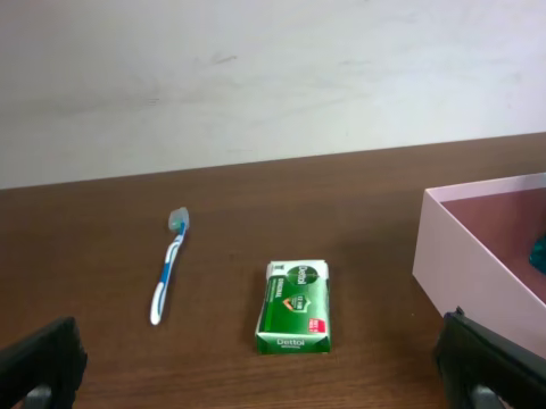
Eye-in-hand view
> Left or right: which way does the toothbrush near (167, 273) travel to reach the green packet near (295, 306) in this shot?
right
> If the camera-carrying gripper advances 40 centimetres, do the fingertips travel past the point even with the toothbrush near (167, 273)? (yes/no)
Yes
